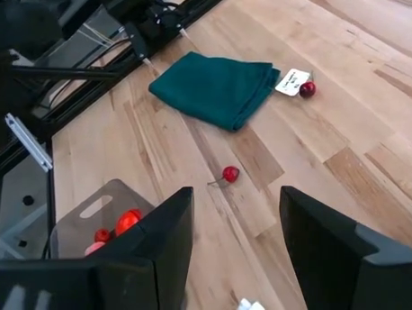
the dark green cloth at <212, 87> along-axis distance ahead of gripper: 43 centimetres
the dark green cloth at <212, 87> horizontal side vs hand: Left
